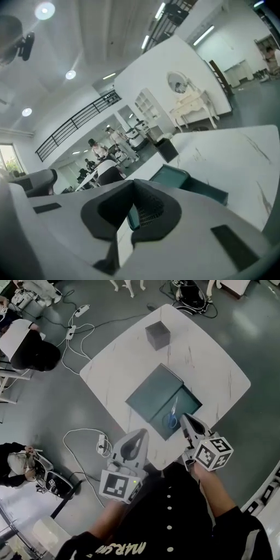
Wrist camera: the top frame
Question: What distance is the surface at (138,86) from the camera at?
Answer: 2810 mm.

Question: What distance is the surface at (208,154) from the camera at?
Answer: 311 mm.

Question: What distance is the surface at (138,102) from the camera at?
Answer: 3219 mm.

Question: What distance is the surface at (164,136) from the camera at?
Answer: 1939 mm.

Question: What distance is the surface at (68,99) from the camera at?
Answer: 3512 mm.

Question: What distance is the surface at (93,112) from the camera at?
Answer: 3974 mm.

